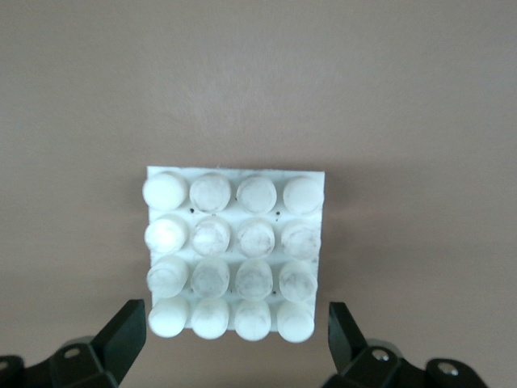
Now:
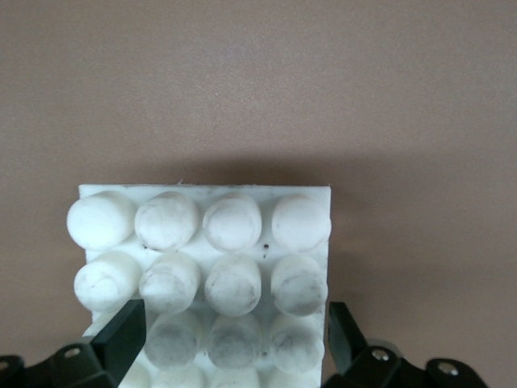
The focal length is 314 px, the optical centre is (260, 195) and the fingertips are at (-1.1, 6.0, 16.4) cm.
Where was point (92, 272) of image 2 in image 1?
[159, 225]
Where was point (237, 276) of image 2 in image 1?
[259, 230]
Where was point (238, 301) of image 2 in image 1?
[259, 248]
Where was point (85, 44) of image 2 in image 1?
[156, 68]
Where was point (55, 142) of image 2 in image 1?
[129, 135]
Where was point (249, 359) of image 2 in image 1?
[264, 290]
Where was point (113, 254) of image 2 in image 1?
[171, 215]
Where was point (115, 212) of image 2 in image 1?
[177, 184]
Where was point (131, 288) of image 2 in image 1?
[184, 238]
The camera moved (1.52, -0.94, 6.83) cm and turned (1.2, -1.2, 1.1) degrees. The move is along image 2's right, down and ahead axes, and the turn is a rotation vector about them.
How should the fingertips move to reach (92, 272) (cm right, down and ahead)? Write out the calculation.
Match in image 1: (159, 225)
Lens distortion: small
Without the rotation = (159, 225) rotated by (-1.2, 1.2, -1.1) degrees = (167, 233)
Disparity in x = 167 - 92 = 75 px
Pixels from centre = 167 - 260 = -93 px
Depth = (focal length * move right - pixels from centre * move ahead) / disparity = (314 * 1.52 - (-93) * 6.83) / 75 = (477.28 - (-635.19)) / 75 = 1112.47 / 75 = 14.8 cm
Right of the camera = (x - centre x) * depth / focal length = (92 - 260) * 14.8 / 314 = -7.9 cm
Down from the camera = (y - centre y) * depth / focal length = (272 - 195) * 14.8 / 314 = 3.6 cm
From the fingertips = (right, down, depth) - fingertips = (-7.9, 3.6, 14.8) - (-1.1, 6.0, 16.4) = (-6.8, -2.4, -1.6) cm
If I closed now, would that point be between the fingertips? no
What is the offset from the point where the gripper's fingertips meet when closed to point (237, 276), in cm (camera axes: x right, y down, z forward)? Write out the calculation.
Match in image 1: (259, 230)
Lens distortion: small
Without the rotation = (259, 230) rotated by (-1.2, 1.2, -1.1) degrees = (266, 237)
Disparity in y = 237 - 276 = -39 px
Pixels from centre = 237 - 195 = 42 px
Depth = (focal length * move down - pixels from centre * move ahead) / disparity = (314 * (-0.94) - 42 * 6.83) / (-39) = (-295.16 - 286.86) / (-39) = -582.02 / (-39) = 14.9 cm
Right of the camera = (x - centre x) * depth / focal length = (237 - 260) * 14.9 / 314 = -1.1 cm
Down from the camera = (y - centre y) * depth / focal length = (276 - 195) * 14.9 / 314 = 3.8 cm
From the fingertips = (right, down, depth) - fingertips = (-1.1, 3.8, 14.9) - (-1.1, 6.0, 16.4) = (0.0, -2.2, -1.5) cm
If I closed now, would that point be between the fingertips? no
